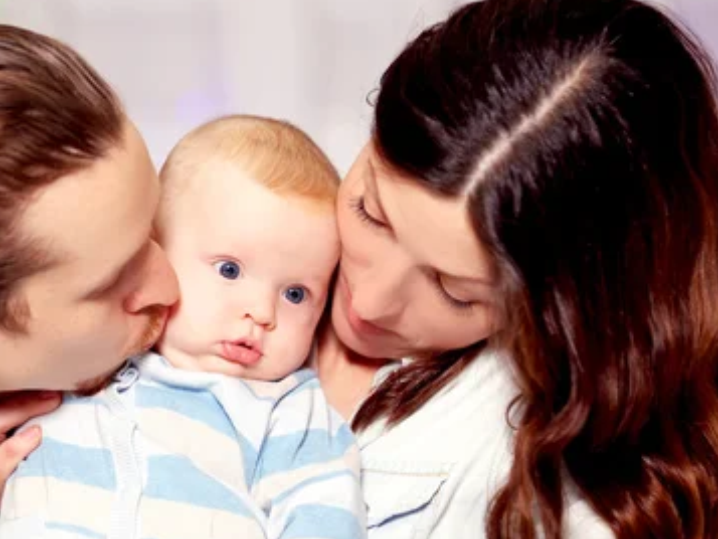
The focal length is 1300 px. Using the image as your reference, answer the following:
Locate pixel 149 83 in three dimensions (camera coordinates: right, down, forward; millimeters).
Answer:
(-672, -599, 4168)

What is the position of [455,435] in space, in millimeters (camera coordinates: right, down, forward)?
(131, 225, 1780)

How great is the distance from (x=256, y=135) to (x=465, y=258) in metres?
0.41

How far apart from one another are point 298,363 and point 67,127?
50 centimetres

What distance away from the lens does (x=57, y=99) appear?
1.51 meters

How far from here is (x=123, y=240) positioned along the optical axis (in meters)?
1.58

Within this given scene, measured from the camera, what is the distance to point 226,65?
4218mm

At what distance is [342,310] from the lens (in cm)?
181

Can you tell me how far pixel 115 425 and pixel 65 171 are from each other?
14.7 inches

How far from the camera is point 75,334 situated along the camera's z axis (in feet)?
5.23

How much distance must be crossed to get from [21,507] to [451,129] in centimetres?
73

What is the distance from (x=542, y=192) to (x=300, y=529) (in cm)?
52

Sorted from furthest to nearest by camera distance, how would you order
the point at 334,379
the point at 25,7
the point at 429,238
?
the point at 25,7 > the point at 334,379 > the point at 429,238

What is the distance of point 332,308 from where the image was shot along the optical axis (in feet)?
6.15

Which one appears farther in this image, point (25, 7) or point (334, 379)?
point (25, 7)

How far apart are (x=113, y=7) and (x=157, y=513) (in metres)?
2.84

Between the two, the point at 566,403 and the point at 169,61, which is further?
the point at 169,61

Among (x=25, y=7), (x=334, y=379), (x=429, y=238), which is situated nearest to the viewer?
(x=429, y=238)

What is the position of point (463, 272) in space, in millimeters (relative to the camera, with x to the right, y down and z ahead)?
(126, 4, 1598)

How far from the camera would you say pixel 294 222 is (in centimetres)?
176

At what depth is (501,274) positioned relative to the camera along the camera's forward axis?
5.19 ft

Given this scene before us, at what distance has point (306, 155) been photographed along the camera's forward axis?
184 cm

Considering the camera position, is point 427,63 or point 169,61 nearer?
point 427,63
